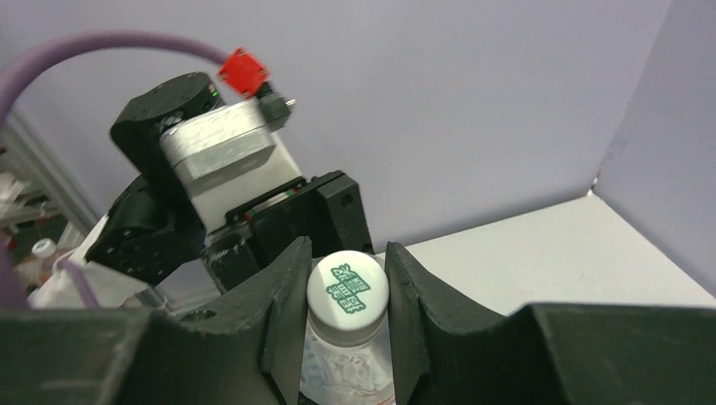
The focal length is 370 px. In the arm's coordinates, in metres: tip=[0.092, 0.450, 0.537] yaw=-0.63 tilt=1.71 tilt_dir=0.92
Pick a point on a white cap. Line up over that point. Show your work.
White cap: at (346, 290)
Where the gripper would land: below the image
Gap right in the image ~ 0.001 m
Gap up in the image ~ -0.028 m (as if seen from straight overhead; perspective puts the point's pixel above the landing spot)
Image right, in the arm's axes = (cos(yaw), sin(yaw)) = (cos(-0.63), sin(-0.63)) = (0.808, -0.589)
Image up, in the arm's axes = (-sin(yaw), cos(yaw)) = (0.589, 0.808)
Move = gap right * image right + gap up * image up = 0.001 * (0.808, -0.589) + (-0.028) * (0.589, 0.808) = (-0.016, -0.023) m
New position = tip + move = (0.092, 0.450) + (-0.016, -0.023) = (0.076, 0.427) m
Length of the move = sqrt((-0.016)**2 + (-0.023)**2) = 0.028 m
Lined up to begin with (within 0.02 m)? 0.028 >= 0.02, so no
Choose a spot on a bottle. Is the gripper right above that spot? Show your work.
Bottle: at (346, 367)
Where the gripper would land: below the image
Gap right in the image ~ -0.003 m
Gap up in the image ~ -0.039 m (as if seen from straight overhead; perspective puts the point's pixel above the landing spot)
Image right, in the arm's axes = (cos(yaw), sin(yaw)) = (cos(-0.63), sin(-0.63)) = (0.808, -0.589)
Image up, in the arm's axes = (-sin(yaw), cos(yaw)) = (0.589, 0.808)
Move = gap right * image right + gap up * image up = -0.003 * (0.808, -0.589) + (-0.039) * (0.589, 0.808) = (-0.025, -0.030) m
New position = tip + move = (0.092, 0.450) + (-0.025, -0.030) = (0.067, 0.420) m
Length of the move = sqrt((-0.025)**2 + (-0.030)**2) = 0.039 m
Lined up (within 0.02 m)? 0.039 >= 0.02, so no
